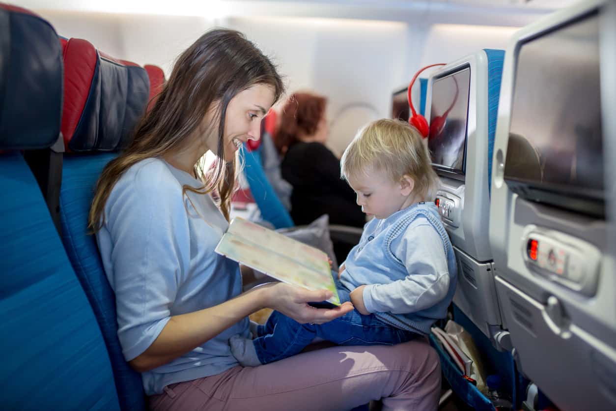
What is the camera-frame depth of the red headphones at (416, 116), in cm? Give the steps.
Edges: (440, 63), (422, 137)
True size across the view ≈ 25.7 cm
Apparent size = sqrt((440 - 422)^2 + (137 - 63)^2) = 76 px
Focal length ≈ 400 px
Distance = focal length * true size / apparent size = 400 * 25.7 / 76 = 135.3 cm
